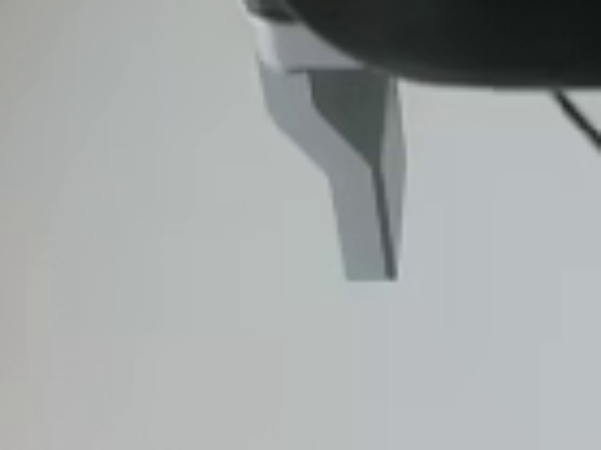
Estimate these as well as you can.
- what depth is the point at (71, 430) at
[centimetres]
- I'd estimate 119.7cm.
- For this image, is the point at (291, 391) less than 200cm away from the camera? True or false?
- true
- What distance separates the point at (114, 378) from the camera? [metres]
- Roughly 1.195m from the viewpoint.
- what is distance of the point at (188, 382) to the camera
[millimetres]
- 1165mm.
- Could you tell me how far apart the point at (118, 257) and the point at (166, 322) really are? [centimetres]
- Best guess: 8.5cm.
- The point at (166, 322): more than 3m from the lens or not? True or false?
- false
